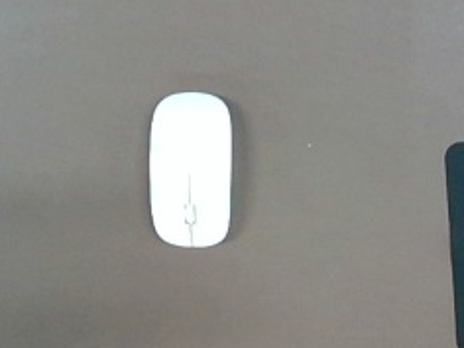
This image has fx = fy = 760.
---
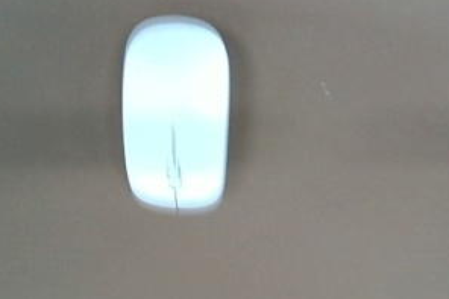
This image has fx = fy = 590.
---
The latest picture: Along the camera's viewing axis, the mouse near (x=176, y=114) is 12.9in out.
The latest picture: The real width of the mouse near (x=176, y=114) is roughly 2.4in.
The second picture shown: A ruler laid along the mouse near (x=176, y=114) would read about 4.5in.
